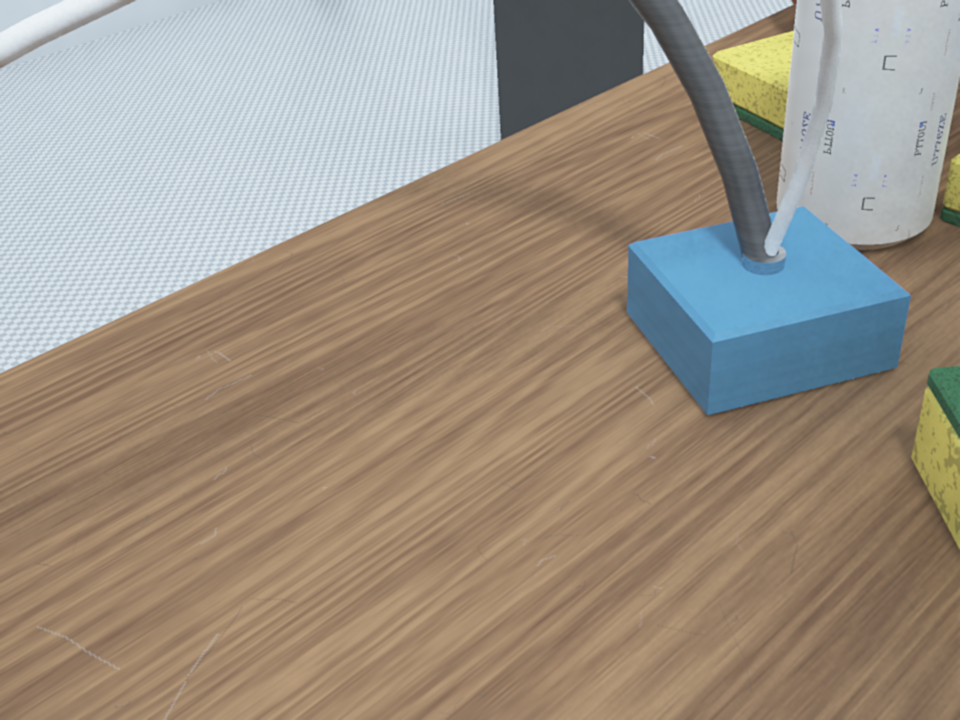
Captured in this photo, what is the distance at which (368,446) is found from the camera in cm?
38.9

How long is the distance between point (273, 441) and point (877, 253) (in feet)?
0.851

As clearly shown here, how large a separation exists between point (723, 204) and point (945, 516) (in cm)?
21.2

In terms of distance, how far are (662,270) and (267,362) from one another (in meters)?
0.153

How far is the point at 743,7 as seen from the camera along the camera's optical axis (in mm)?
3348

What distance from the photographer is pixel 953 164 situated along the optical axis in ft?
1.552

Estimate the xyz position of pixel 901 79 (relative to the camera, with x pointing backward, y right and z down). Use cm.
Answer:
(-42.5, 15.8, -10.5)

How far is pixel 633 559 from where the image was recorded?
338mm

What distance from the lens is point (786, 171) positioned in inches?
18.78

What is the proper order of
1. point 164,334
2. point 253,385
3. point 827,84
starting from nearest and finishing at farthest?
point 827,84, point 253,385, point 164,334

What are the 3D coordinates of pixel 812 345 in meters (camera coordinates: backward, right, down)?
(-0.385, 0.113, -0.005)

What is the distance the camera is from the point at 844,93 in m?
0.434

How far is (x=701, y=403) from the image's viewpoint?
391mm

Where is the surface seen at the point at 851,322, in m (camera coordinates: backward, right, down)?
(-0.385, 0.126, -0.013)

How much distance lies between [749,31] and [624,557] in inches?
17.80

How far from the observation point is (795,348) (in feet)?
1.259

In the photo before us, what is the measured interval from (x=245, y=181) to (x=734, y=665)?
242.5 cm

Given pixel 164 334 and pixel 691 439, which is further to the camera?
pixel 164 334

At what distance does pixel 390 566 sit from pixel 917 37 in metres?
0.270

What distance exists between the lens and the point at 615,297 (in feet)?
1.497

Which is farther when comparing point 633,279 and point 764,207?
point 633,279

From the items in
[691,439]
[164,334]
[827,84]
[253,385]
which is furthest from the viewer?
[164,334]

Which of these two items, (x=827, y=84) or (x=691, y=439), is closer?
(x=827, y=84)
